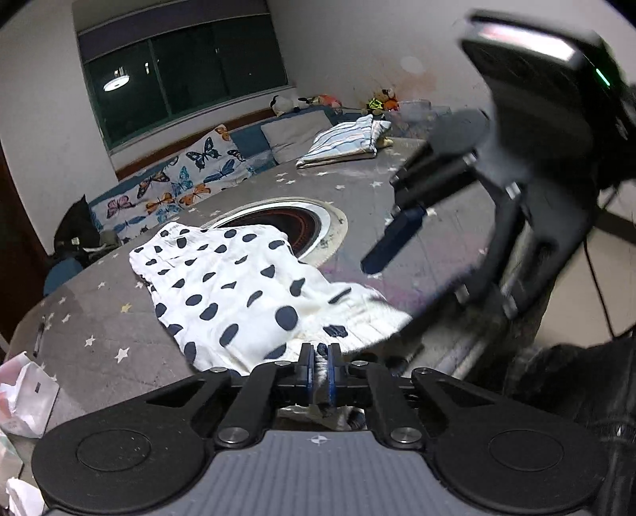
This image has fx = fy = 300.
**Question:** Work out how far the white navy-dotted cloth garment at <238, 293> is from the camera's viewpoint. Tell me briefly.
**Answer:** 1.0 ft or so.

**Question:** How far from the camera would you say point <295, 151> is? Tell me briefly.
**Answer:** Estimated at 7.0 ft.

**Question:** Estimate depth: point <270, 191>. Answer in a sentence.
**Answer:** It's roughly 2.0 ft from the lens.

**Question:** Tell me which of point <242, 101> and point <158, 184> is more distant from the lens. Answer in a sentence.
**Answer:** That would be point <242, 101>.

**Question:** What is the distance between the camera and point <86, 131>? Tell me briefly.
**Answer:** Estimated at 4.6 ft.

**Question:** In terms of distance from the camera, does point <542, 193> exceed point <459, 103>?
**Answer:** No.

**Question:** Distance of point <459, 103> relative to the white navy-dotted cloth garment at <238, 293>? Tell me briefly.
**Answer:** roughly 6.8 ft

